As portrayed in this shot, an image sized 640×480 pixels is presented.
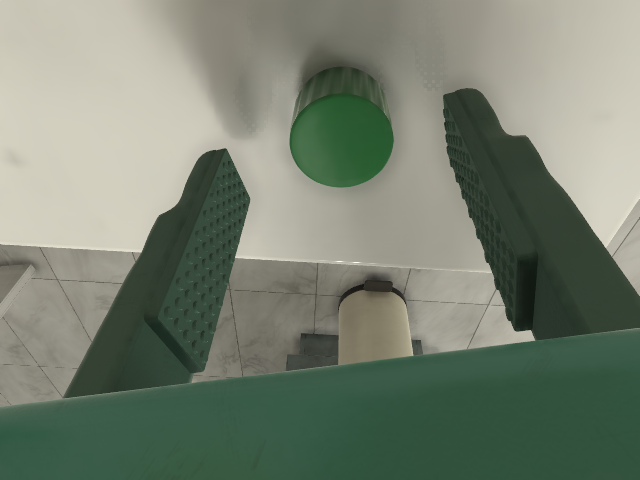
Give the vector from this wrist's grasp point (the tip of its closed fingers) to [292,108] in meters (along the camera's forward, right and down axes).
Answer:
(0.012, -0.016, -0.015)

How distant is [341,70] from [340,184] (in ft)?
0.124

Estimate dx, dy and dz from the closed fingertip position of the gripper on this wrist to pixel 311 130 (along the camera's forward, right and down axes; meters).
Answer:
(-0.009, -0.009, -0.002)

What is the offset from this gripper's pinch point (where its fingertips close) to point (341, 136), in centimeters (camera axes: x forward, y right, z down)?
(-0.8, 0.1, 0.0)

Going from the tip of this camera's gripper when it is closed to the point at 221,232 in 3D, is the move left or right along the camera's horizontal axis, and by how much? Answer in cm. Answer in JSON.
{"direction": "left", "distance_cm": 3.5}

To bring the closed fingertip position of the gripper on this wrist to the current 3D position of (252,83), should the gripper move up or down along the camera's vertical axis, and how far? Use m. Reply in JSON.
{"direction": "up", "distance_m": 0.022}

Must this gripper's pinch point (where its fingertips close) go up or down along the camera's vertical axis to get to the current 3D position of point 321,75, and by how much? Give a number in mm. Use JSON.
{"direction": "up", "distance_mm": 23}

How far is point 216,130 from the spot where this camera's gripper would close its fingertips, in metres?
0.050

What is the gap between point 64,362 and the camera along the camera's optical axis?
1895 mm

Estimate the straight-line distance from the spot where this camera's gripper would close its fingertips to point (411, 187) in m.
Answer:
0.048

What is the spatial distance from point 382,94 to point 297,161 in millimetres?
38

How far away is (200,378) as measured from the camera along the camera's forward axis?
6.374 feet

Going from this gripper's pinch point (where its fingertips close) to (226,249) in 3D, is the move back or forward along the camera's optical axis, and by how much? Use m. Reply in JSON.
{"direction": "back", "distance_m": 0.020}

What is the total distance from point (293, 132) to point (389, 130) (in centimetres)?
3.0

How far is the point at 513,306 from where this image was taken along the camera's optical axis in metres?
0.082

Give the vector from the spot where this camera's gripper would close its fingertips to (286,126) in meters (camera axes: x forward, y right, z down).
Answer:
(0.017, -0.019, -0.010)

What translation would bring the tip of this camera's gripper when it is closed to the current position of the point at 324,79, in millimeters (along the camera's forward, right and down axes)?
(-4, -4, -20)

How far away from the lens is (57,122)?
162 millimetres

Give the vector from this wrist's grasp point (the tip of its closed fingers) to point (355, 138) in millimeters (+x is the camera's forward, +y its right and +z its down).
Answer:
(-7, 6, 0)

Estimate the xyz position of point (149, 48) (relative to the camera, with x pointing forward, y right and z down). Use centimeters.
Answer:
(14.2, -5.8, -6.5)
